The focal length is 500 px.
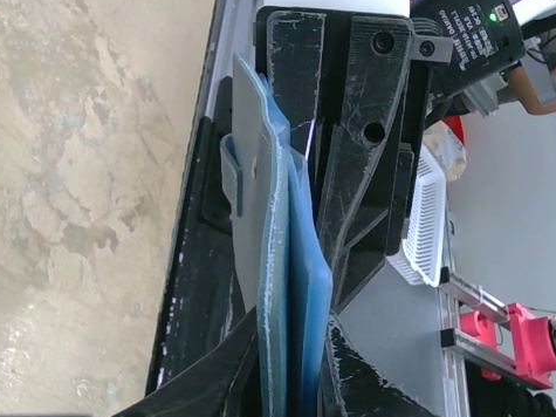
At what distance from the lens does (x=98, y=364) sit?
397 mm

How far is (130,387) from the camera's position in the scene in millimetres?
409

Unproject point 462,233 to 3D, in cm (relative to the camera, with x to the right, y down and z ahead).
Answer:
(102.4, 13.9, 270.1)

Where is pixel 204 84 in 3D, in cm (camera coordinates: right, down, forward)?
(-8.4, -14.3, 60.1)

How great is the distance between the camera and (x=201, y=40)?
0.625 m

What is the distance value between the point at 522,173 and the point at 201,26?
243.7cm

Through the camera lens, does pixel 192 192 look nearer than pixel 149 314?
No

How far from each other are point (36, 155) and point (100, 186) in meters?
0.056

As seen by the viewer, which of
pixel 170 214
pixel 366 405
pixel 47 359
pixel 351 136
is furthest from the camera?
pixel 170 214

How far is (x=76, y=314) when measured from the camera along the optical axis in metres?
0.399

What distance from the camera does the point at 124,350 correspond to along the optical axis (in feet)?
1.364

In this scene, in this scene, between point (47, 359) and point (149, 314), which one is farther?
point (149, 314)

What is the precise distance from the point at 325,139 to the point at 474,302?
2.729ft

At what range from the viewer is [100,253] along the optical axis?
1.414 feet

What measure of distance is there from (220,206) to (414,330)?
394 mm

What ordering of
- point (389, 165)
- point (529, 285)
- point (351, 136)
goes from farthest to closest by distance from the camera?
point (529, 285) > point (389, 165) > point (351, 136)

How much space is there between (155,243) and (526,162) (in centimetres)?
261.7

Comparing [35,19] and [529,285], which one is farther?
[529,285]

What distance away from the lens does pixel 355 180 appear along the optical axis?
0.576 ft

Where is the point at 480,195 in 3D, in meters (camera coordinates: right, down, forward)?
(1.129, -0.075, 2.720)

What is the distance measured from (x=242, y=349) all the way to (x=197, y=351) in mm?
377

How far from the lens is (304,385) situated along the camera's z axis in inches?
3.65

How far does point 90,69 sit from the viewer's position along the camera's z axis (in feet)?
1.602
